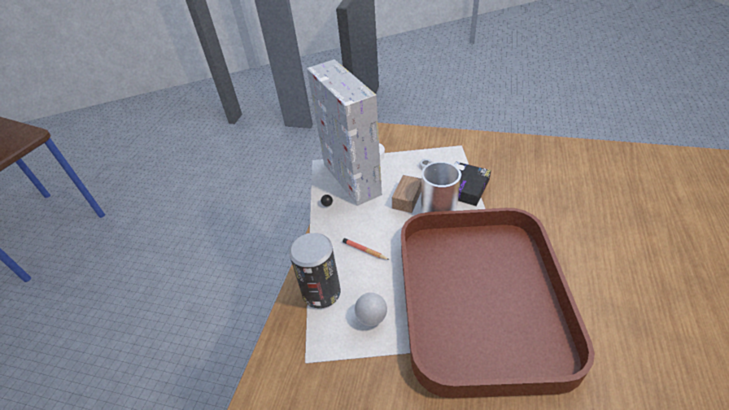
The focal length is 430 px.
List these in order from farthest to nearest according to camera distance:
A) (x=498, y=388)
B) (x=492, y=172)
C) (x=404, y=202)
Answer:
(x=492, y=172) > (x=404, y=202) > (x=498, y=388)

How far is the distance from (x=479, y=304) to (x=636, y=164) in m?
0.51

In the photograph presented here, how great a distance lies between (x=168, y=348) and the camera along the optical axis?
146.9 centimetres

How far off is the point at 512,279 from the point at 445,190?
187mm

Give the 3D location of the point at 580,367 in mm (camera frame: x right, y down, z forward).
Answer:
(306, 230, 606)

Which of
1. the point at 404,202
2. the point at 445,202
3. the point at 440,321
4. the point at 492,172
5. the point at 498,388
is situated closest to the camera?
the point at 498,388

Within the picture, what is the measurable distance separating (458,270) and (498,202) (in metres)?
0.19

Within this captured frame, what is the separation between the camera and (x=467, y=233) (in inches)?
31.32

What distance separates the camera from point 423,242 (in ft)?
2.59

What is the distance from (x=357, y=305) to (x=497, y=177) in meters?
0.44

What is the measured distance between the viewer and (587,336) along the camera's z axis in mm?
597

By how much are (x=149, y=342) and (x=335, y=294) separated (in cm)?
110.9

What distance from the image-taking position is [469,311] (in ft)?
2.24

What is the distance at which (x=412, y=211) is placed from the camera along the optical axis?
2.766 ft

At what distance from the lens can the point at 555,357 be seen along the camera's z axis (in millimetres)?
619

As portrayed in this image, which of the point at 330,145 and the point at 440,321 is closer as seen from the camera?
the point at 440,321

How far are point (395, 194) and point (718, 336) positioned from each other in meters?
0.55

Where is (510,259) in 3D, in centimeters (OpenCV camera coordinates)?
(25.5, 9.6, 74.6)

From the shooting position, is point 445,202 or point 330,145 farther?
point 330,145

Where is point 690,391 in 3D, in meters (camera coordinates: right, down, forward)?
(0.439, 0.252, 0.577)

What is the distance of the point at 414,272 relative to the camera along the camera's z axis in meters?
0.74

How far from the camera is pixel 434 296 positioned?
27.78 inches
